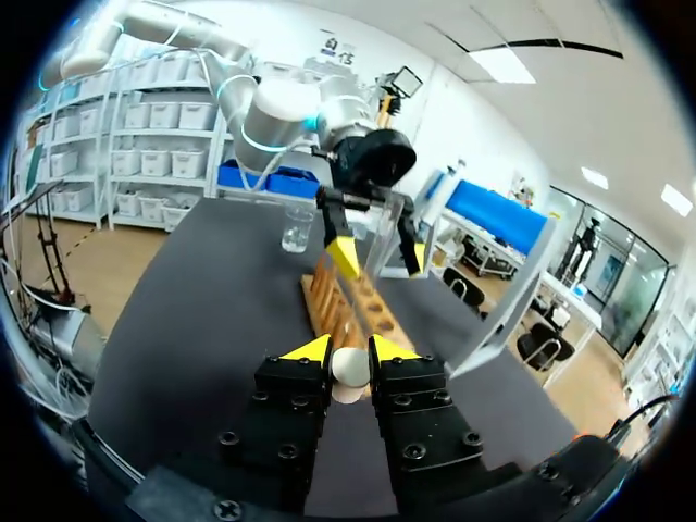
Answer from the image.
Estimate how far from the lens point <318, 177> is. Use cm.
Estimated at 235.5 centimeters.
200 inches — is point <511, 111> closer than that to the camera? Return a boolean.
true
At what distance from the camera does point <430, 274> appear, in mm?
The depth is 624 millimeters.
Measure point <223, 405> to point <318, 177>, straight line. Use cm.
About 240.5 centimeters, straight-line.
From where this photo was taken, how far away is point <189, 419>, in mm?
Its depth is about 138 millimeters.
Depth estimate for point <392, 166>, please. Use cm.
24.4 centimeters, roughly.
